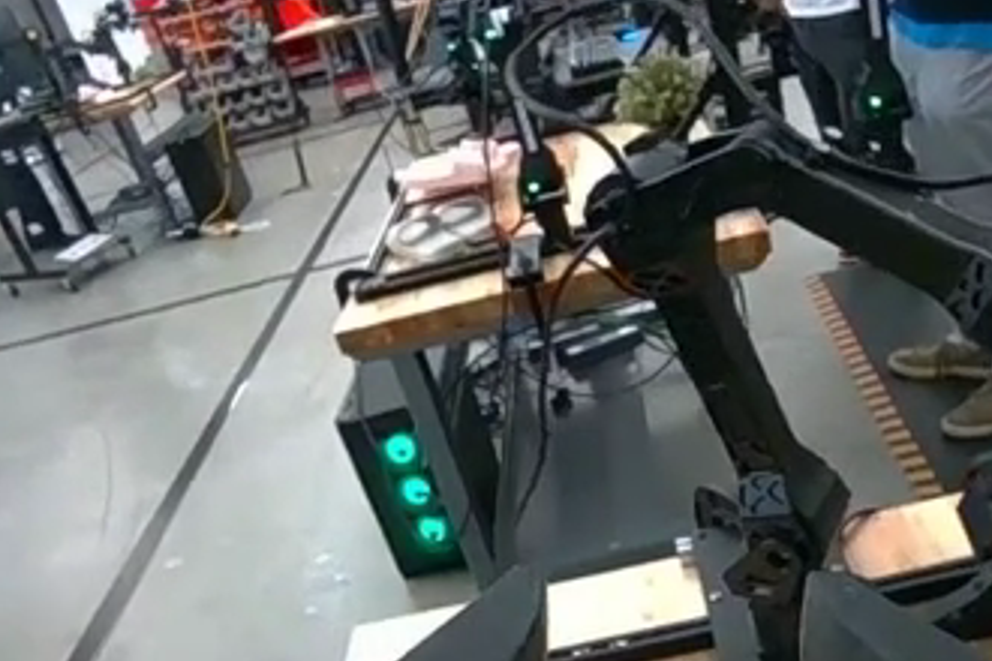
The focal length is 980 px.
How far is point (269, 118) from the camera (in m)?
6.264
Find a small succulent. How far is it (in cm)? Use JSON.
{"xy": [662, 85], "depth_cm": 208.2}
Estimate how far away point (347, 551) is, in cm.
276.9
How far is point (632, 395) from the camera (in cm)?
308.8
